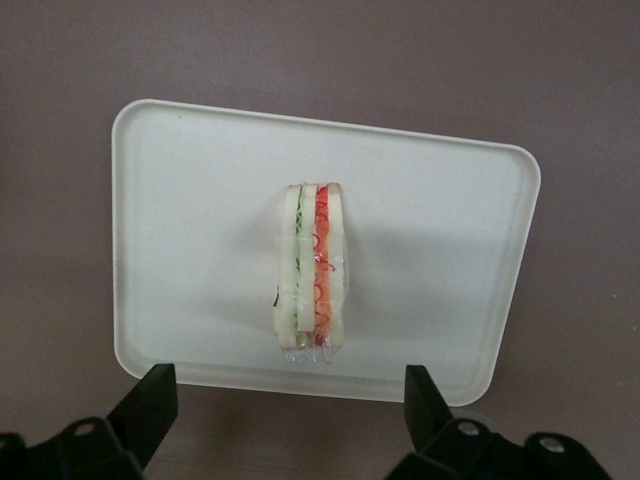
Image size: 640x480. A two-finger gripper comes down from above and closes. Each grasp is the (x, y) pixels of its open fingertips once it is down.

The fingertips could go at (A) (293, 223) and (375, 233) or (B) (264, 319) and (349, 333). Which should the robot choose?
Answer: B

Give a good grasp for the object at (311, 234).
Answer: [[263, 295], [354, 300]]

